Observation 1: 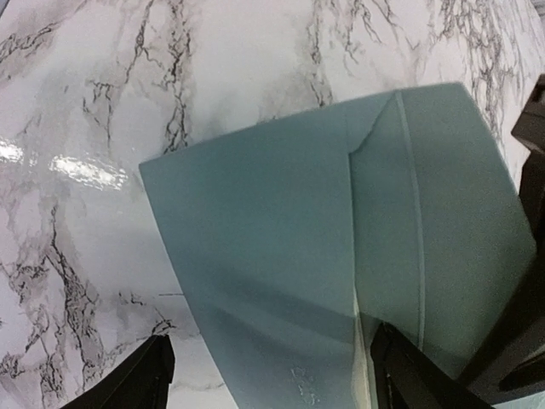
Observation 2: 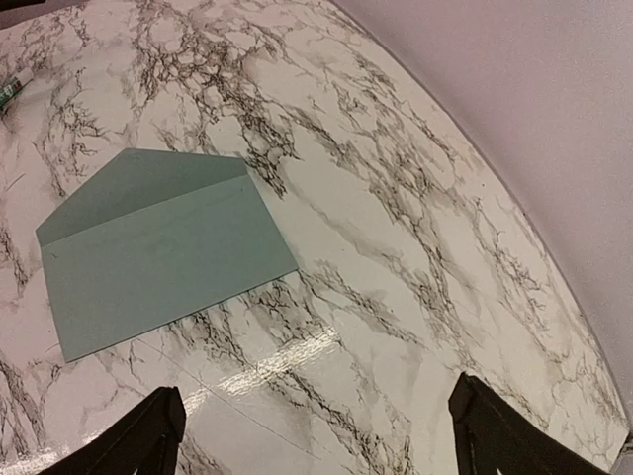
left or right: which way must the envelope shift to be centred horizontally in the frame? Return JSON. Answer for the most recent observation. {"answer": "right"}
